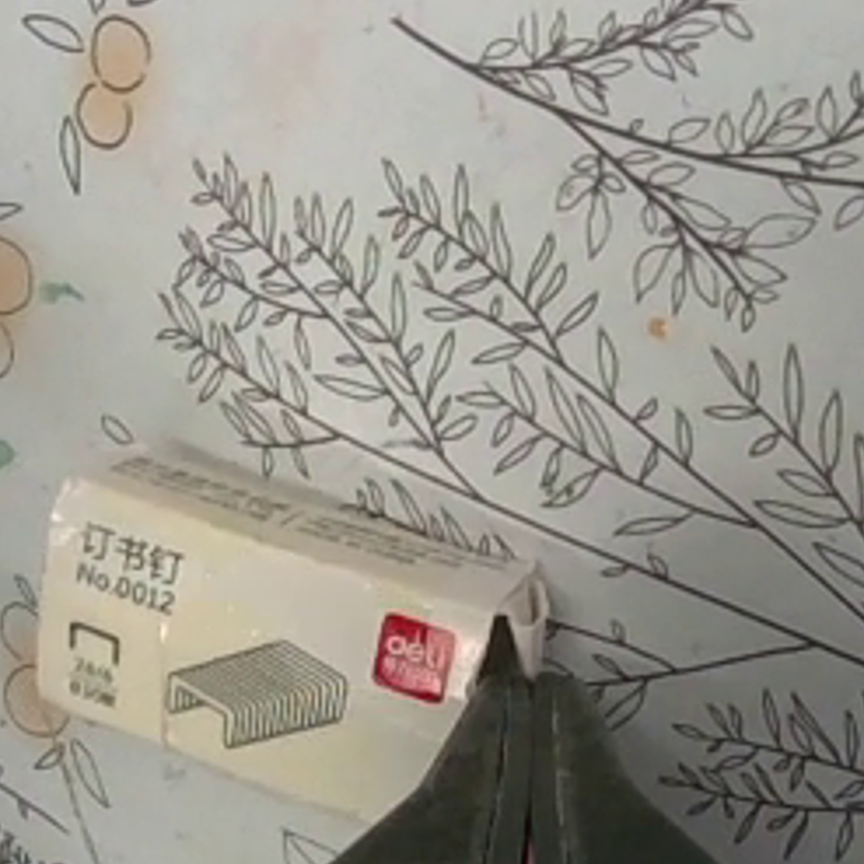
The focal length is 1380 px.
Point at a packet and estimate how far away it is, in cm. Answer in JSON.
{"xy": [267, 641], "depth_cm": 15.2}
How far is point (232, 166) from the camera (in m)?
0.166
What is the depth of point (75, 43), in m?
0.173
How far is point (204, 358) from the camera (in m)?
0.173
